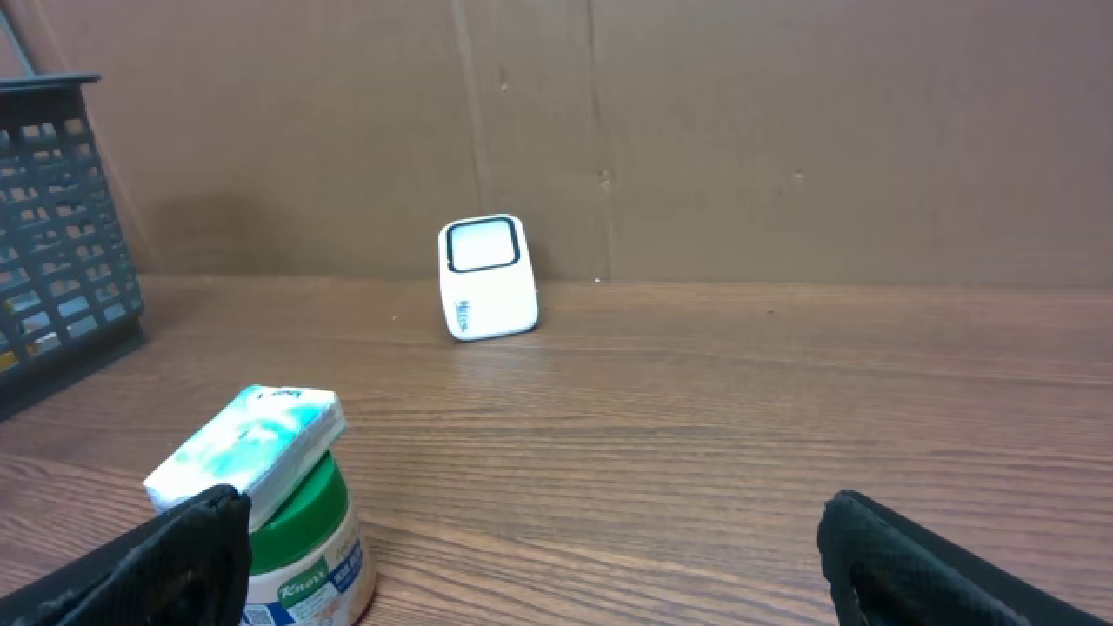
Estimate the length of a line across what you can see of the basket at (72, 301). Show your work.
Actual size: about 26.7 cm
Edge pixels: (71, 75), (71, 355)
Apparent size = 355 - 75 = 280 px
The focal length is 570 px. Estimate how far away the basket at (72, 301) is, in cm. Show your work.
Distance from the camera = focal length * actual size / apparent size = 570 * 26.7 / 280 = 54.4 cm
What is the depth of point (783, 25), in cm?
48.9
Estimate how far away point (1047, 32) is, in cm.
43.5
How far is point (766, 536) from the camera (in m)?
0.306
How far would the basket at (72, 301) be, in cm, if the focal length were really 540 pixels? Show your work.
Distance from the camera = focal length * actual size / apparent size = 540 * 26.7 / 280 = 51.5 cm
